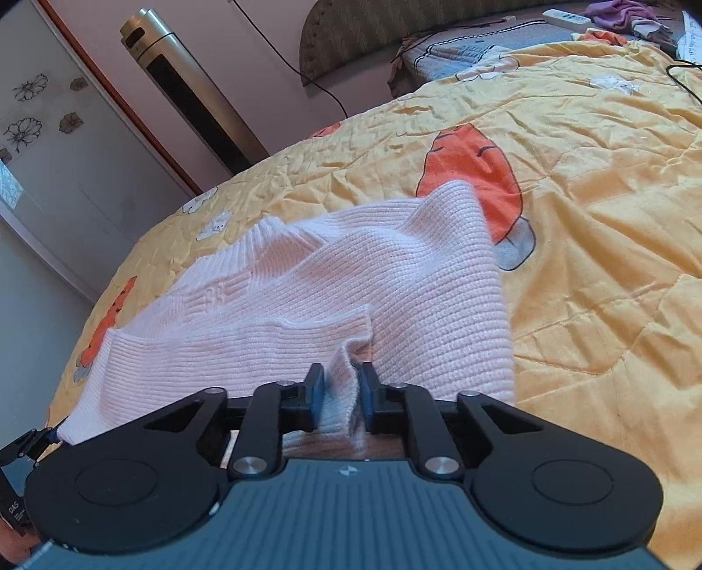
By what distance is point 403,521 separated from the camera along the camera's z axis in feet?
0.140

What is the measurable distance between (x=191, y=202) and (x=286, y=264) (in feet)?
1.558

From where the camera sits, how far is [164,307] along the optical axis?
0.319 m

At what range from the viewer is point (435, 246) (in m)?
0.180

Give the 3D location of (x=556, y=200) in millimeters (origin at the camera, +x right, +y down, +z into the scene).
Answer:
(123, -55, 157)

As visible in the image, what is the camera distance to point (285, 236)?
261 millimetres

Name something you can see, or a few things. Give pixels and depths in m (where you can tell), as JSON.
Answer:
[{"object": "sweater", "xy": [351, 285], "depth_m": 0.193}, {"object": "quilt", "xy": [592, 219], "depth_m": 0.142}, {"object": "power strip", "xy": [566, 17]}, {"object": "tall tower fan", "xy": [192, 88], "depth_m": 0.651}]

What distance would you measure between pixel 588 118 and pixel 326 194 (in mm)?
275

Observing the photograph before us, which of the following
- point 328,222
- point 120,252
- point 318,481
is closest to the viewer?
point 318,481

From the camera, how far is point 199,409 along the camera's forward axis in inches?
3.03

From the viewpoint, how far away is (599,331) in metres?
0.116

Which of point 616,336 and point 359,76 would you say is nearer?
point 616,336

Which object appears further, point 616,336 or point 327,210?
point 327,210

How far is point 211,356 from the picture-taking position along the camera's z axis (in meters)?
0.215

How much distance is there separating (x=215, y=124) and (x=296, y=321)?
2.548 ft

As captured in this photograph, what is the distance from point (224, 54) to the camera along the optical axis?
91.4 cm

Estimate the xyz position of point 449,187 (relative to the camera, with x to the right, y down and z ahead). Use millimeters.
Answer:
(64, -67, 190)

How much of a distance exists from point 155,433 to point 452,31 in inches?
44.10
